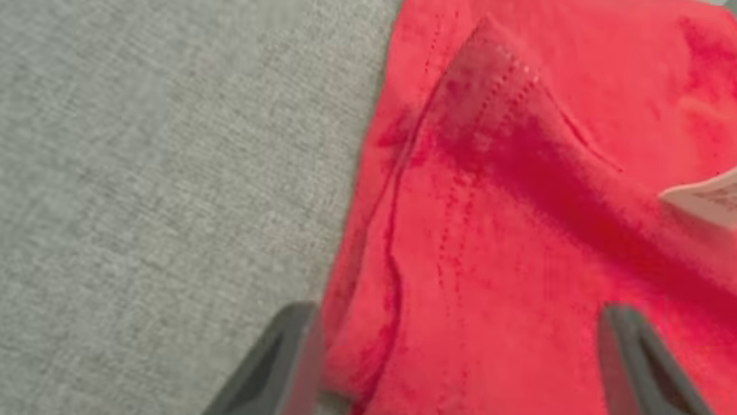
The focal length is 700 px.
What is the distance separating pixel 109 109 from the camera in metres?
0.145

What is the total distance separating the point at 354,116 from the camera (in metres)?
0.173

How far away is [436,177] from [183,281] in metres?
0.065

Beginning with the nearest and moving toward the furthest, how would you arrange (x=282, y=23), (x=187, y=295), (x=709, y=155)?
(x=187, y=295) → (x=282, y=23) → (x=709, y=155)

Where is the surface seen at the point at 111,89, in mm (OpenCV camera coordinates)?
(-51, -23, 148)

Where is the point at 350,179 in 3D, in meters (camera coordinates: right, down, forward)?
(-0.004, -0.006, 0.162)

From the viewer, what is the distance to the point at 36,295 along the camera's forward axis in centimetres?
11.9

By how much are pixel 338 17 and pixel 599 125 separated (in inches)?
3.18

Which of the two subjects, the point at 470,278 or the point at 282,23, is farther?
the point at 282,23

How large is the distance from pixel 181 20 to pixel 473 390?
10.6cm

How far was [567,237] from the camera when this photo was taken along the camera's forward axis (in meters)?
0.172

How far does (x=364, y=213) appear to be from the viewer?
0.155 metres

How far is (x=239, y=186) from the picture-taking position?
0.148 meters

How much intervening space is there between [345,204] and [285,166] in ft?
0.051

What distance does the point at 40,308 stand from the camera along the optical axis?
118 millimetres

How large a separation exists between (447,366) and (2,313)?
0.079 m

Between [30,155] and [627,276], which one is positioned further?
[627,276]

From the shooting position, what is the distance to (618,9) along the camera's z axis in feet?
0.789

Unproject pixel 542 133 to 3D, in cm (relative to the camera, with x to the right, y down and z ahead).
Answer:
(4.4, -1.8, 17.2)

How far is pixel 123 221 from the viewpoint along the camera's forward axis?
0.133 m

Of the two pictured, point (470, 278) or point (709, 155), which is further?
point (709, 155)

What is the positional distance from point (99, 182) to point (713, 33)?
22.0cm

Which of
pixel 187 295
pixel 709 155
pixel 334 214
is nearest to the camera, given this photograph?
pixel 187 295
